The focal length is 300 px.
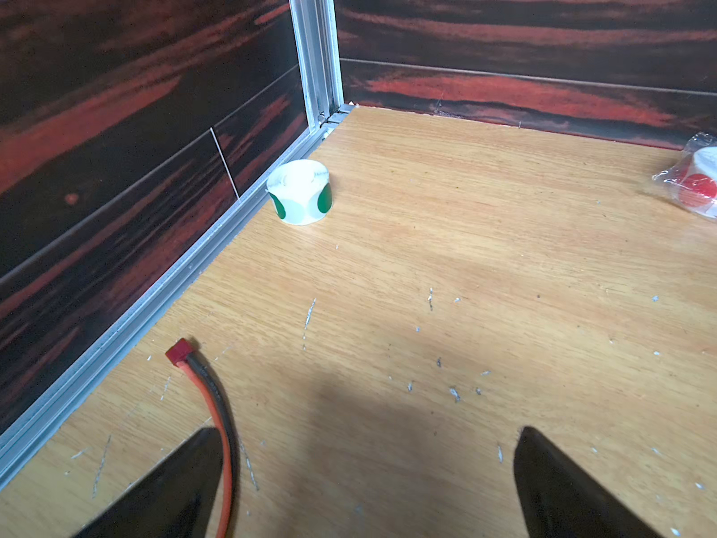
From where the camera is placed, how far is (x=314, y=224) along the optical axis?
0.270 m

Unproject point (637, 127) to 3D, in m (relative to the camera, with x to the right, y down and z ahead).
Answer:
(0.300, -0.142, 0.320)

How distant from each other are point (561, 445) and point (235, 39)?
40.6 cm

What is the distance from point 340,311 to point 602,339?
0.545 feet

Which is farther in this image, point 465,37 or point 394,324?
point 465,37

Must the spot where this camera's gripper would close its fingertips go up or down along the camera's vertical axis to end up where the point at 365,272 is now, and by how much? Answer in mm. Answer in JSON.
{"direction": "up", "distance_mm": 49}

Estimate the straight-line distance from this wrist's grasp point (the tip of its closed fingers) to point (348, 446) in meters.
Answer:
0.074

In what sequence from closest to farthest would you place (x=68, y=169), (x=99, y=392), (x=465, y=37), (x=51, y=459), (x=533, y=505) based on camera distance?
(x=533, y=505) → (x=51, y=459) → (x=99, y=392) → (x=68, y=169) → (x=465, y=37)

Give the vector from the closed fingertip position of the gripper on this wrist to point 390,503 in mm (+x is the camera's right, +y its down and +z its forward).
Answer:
(14, 52, 48)

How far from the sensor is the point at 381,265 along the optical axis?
0.234 metres

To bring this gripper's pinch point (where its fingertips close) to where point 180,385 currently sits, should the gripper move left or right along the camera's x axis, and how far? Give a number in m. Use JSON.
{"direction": "left", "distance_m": 0.109}

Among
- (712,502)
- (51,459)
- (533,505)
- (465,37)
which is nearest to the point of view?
(533,505)

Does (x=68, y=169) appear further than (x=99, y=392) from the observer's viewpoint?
Yes

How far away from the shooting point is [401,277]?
0.736ft

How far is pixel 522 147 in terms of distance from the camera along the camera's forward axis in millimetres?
319

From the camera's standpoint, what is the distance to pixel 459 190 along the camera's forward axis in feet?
0.929

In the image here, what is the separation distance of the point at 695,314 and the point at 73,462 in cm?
37.7

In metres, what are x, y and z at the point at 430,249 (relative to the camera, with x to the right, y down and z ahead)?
(0.059, -0.014, 0.239)

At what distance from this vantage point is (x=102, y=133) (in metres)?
0.227

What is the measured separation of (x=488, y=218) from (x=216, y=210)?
0.282m

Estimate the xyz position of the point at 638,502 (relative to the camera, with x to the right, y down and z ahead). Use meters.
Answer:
(0.128, 0.100, 0.132)

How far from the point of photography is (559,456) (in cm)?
7.2

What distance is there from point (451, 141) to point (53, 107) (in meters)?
0.332

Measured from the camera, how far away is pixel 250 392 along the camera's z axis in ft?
0.589

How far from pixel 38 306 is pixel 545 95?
1.636 feet

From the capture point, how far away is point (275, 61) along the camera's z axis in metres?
0.366

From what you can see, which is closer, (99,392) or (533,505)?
(533,505)
